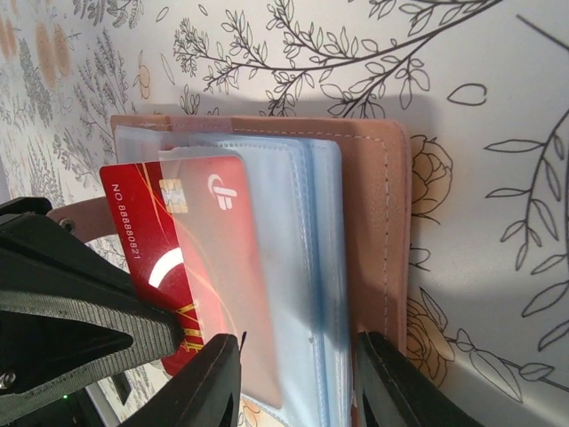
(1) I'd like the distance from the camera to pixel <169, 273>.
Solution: 13.1 centimetres.
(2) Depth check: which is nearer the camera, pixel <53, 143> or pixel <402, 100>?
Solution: Pixel <402, 100>.
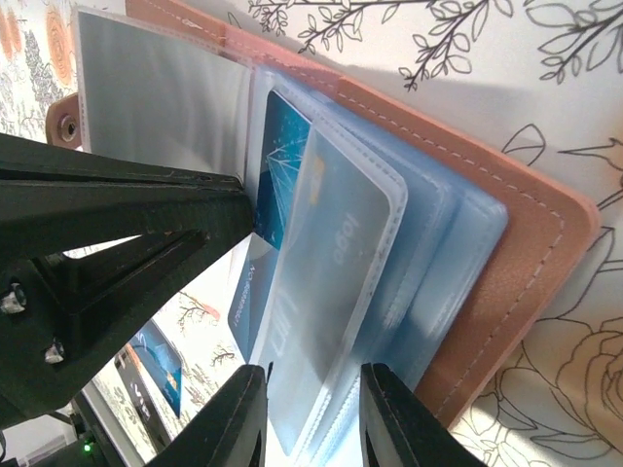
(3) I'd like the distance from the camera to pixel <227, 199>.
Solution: 11.8 centimetres.
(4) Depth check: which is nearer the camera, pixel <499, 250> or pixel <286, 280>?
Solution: Pixel <499, 250>.
